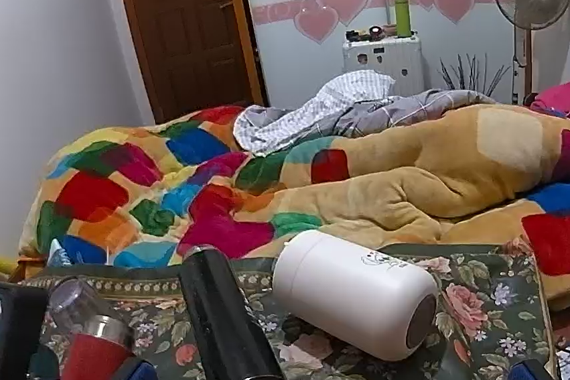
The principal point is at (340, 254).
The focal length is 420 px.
Operator: Measured from the camera, what are the coordinates of the white flask along x right, y down, z forward? Please use centimetres.
Robot: (2.8, 3.6, 31.3)
